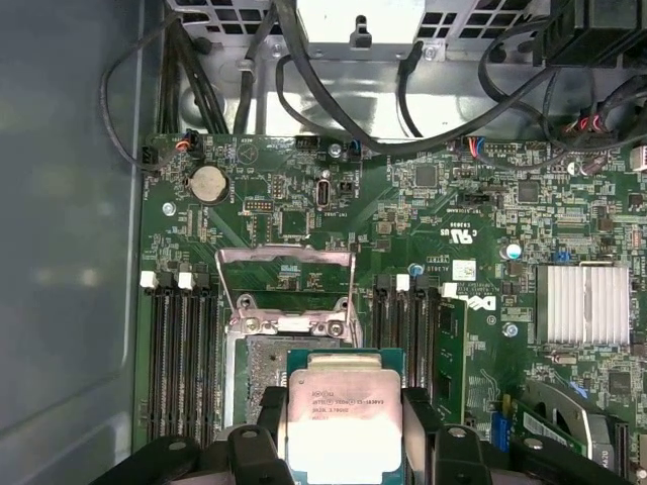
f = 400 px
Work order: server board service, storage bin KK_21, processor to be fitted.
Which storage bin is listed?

Bin KK_21

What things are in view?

A green circuit board, a processor held in black gripper jaws, a CPU socket, memory slots, a finned heatsink, a coin cell battery and several black cables.

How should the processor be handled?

Hold it by its edges, keep it level and avoid touching the contacts on its underside.

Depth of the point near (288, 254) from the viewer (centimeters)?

around 21.9 cm

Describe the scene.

A black gripper holds a processor over a green motherboard inside a metal computer case. The socket's metal frame is raised, with dark memory slots on both sides. Black cables run along the top, and a silver finned heatsink sits on the right.

